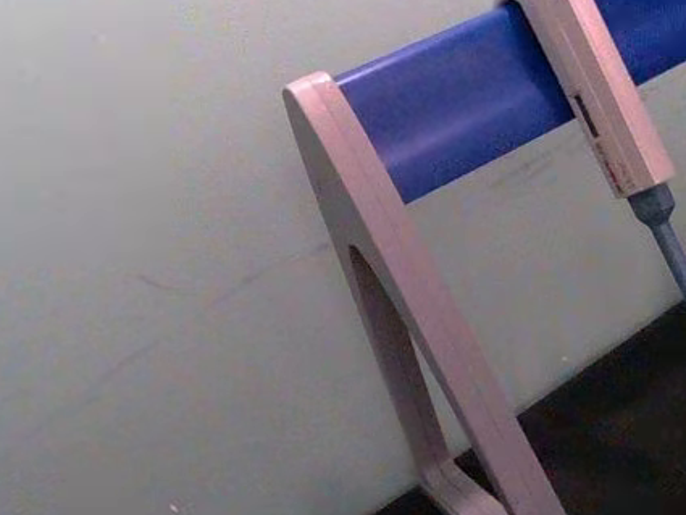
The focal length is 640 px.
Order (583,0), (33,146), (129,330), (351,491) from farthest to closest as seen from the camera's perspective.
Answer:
(351,491) > (129,330) > (33,146) > (583,0)

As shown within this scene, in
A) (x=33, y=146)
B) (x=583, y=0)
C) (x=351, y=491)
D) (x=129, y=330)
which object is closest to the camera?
(x=583, y=0)

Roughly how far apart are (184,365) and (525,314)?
221mm

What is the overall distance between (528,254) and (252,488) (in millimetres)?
231

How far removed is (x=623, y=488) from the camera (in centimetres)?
28.1

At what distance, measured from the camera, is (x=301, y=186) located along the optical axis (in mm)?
371

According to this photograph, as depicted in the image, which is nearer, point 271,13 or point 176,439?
point 271,13

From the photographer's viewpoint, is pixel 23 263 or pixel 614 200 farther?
pixel 614 200

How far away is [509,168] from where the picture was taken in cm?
40.3

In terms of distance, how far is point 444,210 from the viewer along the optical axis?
0.40 metres

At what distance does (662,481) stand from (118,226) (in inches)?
11.59

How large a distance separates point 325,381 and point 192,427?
8.2 cm

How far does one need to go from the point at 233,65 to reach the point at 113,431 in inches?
8.56

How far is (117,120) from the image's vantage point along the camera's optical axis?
0.34 metres

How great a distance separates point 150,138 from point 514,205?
0.744ft

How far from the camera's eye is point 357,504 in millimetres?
419

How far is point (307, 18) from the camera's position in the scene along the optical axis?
0.35m

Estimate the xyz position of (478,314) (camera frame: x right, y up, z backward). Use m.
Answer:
(0.089, -0.037, -0.416)

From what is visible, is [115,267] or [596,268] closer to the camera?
[115,267]

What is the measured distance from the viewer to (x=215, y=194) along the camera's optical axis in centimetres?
35.9

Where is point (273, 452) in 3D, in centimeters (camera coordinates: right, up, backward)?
(-4.2, -12.0, -40.0)

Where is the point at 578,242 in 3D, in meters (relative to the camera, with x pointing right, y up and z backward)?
(0.162, 0.010, -0.429)

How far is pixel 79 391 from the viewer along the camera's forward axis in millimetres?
364
